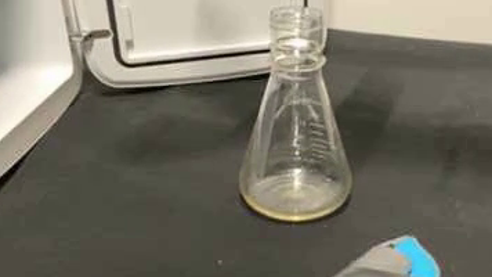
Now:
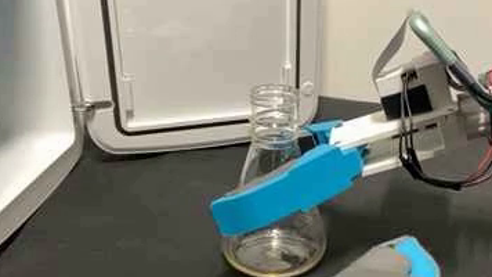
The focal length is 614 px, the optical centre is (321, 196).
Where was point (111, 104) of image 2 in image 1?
[109, 34]
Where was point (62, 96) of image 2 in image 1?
[58, 24]
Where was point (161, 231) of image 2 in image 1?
[166, 166]
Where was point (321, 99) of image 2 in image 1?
[330, 31]
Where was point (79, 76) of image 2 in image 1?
[74, 3]
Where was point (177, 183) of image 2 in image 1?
[181, 117]
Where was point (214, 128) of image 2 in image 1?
[218, 60]
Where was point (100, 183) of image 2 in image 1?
[101, 118]
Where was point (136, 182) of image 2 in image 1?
[138, 116]
